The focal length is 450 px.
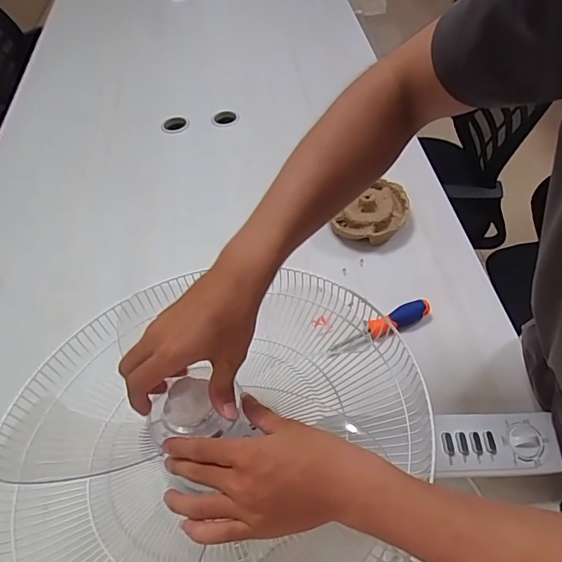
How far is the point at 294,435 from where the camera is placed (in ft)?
1.189

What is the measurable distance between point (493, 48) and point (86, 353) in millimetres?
531

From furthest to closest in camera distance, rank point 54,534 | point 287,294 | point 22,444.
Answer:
point 287,294 → point 22,444 → point 54,534

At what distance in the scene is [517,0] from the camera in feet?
0.961

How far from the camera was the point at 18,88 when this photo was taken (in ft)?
5.043

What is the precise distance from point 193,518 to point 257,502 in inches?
2.08

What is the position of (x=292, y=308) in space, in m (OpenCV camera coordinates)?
(0.017, 0.038, 0.584)

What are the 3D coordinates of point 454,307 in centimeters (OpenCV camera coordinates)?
(29.5, 4.8, 74.0)

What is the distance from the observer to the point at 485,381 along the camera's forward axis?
655 mm

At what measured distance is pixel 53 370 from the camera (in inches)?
21.44

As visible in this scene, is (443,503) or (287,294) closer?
(443,503)

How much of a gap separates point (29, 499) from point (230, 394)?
0.243 metres

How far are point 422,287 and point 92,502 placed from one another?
0.582 m

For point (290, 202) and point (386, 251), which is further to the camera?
point (386, 251)

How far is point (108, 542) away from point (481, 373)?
538 millimetres

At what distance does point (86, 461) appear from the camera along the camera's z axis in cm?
50.0

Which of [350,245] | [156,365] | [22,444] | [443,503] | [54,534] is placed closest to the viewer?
[443,503]

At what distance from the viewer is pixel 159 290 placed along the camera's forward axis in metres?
0.598

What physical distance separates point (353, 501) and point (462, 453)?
0.820 feet

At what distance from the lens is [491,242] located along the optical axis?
1198 mm

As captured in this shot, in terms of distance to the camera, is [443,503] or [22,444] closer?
[443,503]

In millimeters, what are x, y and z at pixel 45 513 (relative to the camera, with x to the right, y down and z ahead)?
(-228, 229, 450)

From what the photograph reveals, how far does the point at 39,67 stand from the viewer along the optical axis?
1595 mm
